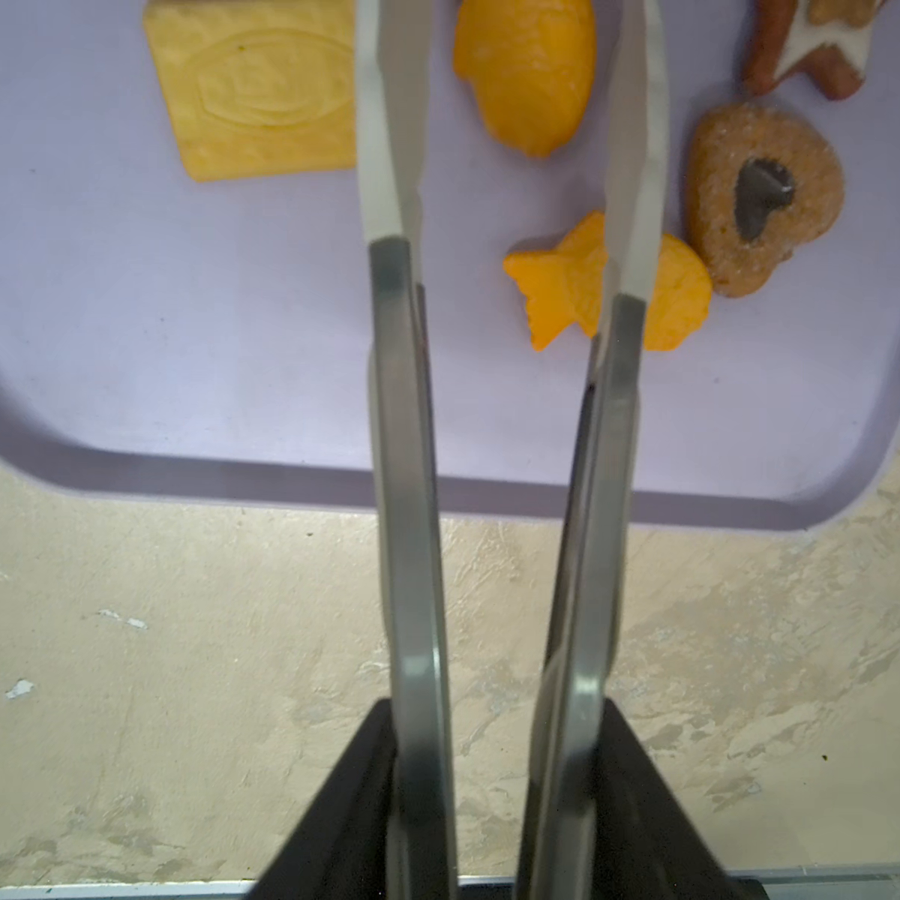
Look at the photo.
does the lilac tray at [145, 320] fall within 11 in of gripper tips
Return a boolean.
True

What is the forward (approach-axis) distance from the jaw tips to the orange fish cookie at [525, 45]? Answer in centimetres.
Roughly 9.4 cm.

